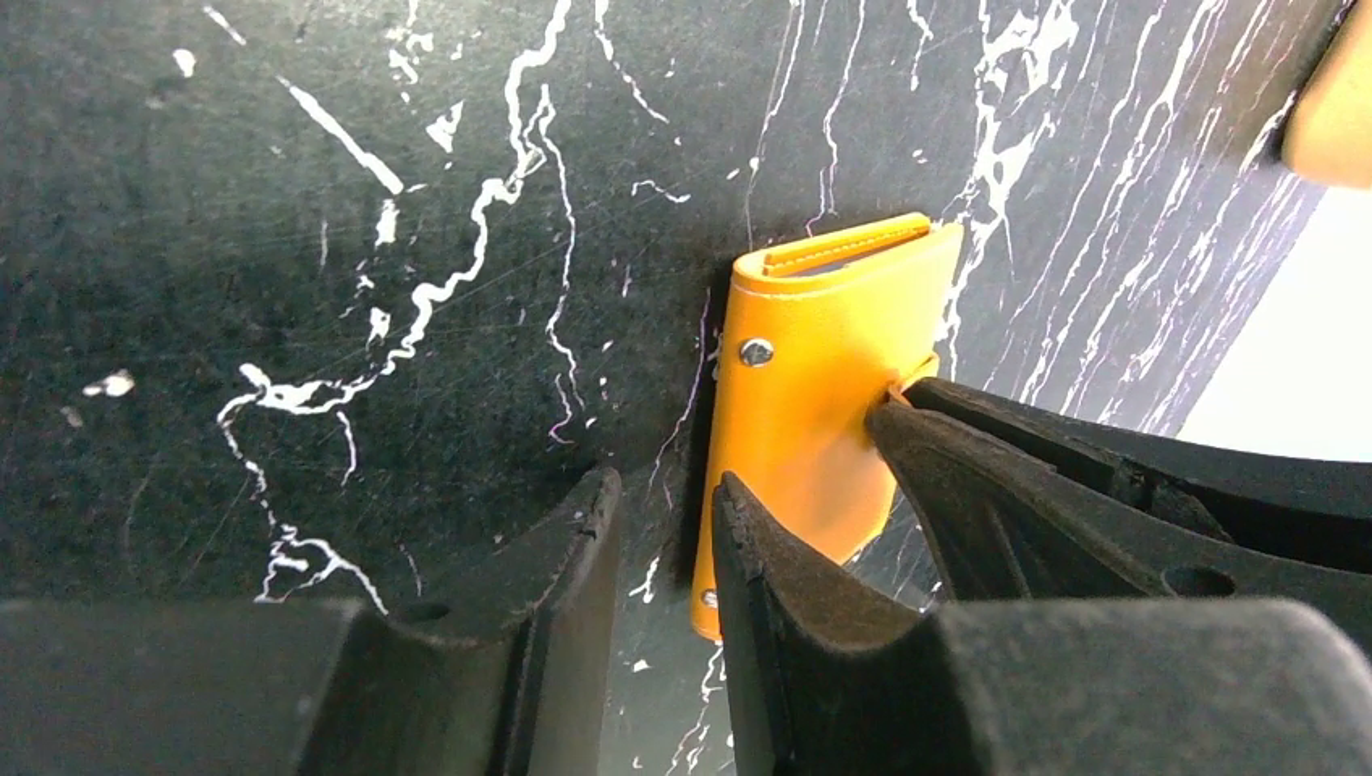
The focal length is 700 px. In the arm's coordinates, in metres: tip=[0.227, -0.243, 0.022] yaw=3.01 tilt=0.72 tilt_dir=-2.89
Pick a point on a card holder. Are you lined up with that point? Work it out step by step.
Card holder: pixel (835, 295)
Where the gripper would land if it went straight down: (639, 458)
Error right in the picture ≈ 0.041 m
Error up in the picture ≈ 0.033 m
Picture right, in the arm's axes = (cos(yaw), sin(yaw)) = (cos(3.01), sin(3.01)) = (-0.991, 0.131)
Picture up, in the arm's axes = (-sin(yaw), cos(yaw)) = (-0.131, -0.991)
Move = error right × picture right + error up × picture up = 0.041 × (-0.991, 0.131) + 0.033 × (-0.131, -0.991) = (-0.045, -0.027) m
Goal = tip + move = (0.227, -0.243) + (-0.045, -0.027) = (0.182, -0.270) m
Distance to move = √((-0.045)² + (-0.027)²) = 0.052 m
Lined up (within 0.02 m)? 0.052 ≥ 0.02, so no
